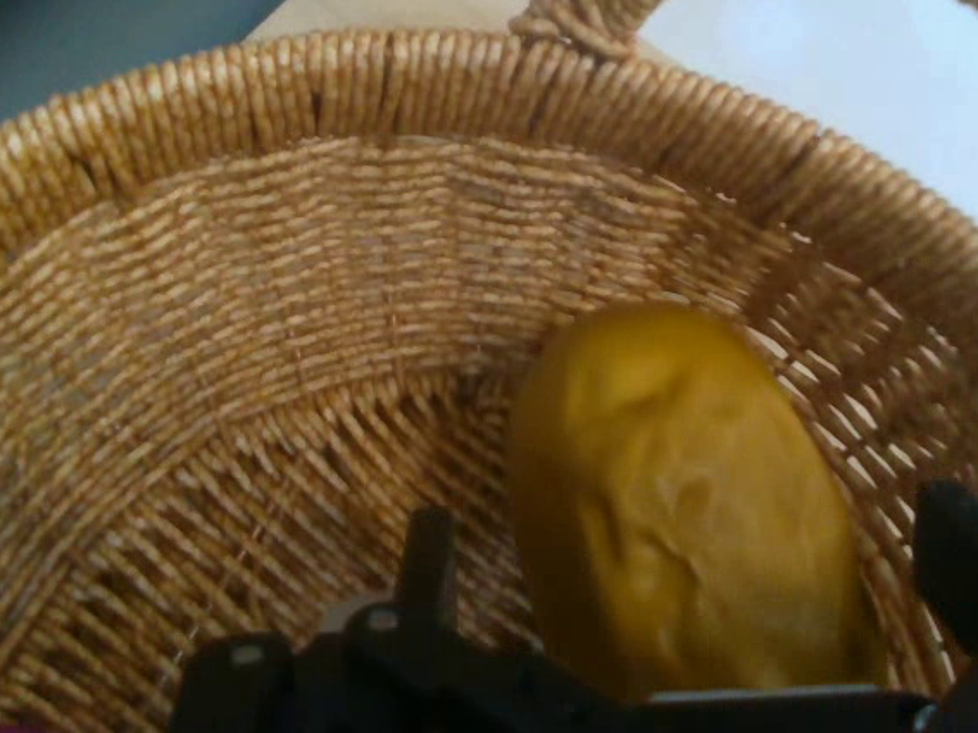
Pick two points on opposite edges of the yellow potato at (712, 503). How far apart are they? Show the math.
Physical size ≈ 5.8 cm
Opposite edges: (519, 554), (830, 473)
Apparent size = √((830 - 519)² + (554 - 473)²) = 321 px
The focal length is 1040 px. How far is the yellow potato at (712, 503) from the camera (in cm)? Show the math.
Distance = focal length · physical size / apparent size = 1040 · 5.8 / 321 = 18.8 cm
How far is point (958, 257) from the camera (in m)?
0.19
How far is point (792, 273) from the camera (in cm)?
21.2
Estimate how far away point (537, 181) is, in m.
0.21
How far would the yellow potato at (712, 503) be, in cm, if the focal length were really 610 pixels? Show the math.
Distance = focal length · physical size / apparent size = 610 · 5.8 / 321 = 11.0 cm
